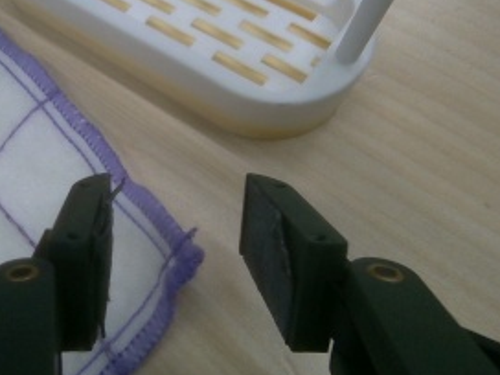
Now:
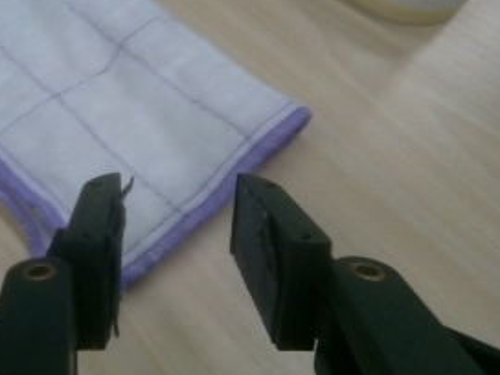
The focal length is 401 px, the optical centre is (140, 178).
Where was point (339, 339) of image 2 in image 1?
on the gripper
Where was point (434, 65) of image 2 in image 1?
hidden
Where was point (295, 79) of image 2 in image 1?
hidden
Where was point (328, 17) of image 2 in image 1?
[151, 148]
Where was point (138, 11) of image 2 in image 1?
out of view
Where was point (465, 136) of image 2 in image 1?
hidden
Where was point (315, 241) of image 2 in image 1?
on the gripper
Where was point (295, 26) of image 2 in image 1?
hidden
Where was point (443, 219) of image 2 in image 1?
out of view
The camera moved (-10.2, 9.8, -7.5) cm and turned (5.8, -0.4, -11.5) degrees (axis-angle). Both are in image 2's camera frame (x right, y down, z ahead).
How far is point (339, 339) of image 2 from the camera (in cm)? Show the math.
Match in image 1: it moves with the camera, so can't triangulate
Depth ≈ 6.8 cm
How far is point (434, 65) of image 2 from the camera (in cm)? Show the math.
Match in image 1: hidden, so can't triangulate
Depth ≈ 21.1 cm
